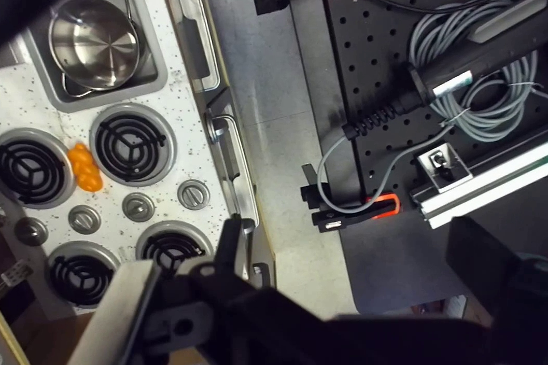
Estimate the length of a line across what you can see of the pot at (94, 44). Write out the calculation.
Actual size ≈ 12.7 cm
Edges: (49, 45), (138, 45)
Size in the image = 138 - 49 = 89 px
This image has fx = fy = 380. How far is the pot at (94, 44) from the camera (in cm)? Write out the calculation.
Distance = focal length * actual size / size in the image = 380 * 12.7 / 89 = 54.2 cm
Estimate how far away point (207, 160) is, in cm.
60.2
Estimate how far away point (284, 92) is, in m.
1.111
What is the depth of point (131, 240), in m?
0.642
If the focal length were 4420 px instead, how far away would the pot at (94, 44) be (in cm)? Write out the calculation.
Distance = focal length * actual size / size in the image = 4420 * 12.7 / 89 = 630.7 cm
